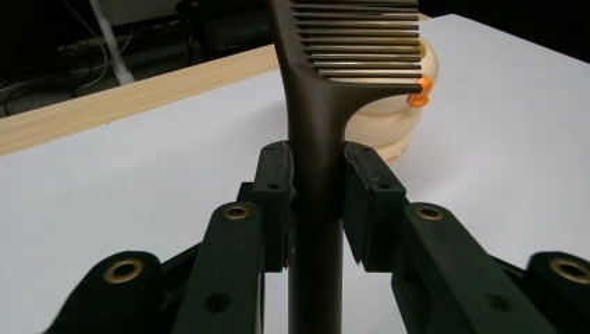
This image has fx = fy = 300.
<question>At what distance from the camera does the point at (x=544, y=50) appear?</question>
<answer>Its depth is about 461 mm.</answer>
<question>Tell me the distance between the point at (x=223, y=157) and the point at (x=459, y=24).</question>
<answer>Estimated: 489 mm.</answer>
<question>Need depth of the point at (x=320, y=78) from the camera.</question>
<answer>That's 98 mm.</answer>
